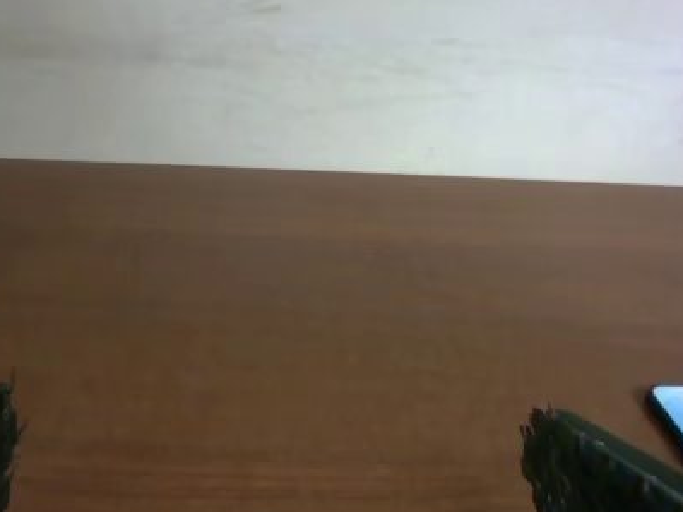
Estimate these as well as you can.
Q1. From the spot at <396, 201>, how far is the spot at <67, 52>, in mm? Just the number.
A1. 374

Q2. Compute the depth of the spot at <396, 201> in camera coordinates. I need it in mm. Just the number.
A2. 576

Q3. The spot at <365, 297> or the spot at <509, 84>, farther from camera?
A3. spot at <509, 84>

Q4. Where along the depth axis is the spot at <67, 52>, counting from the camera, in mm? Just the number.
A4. 543

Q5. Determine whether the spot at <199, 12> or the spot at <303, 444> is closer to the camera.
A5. spot at <303, 444>

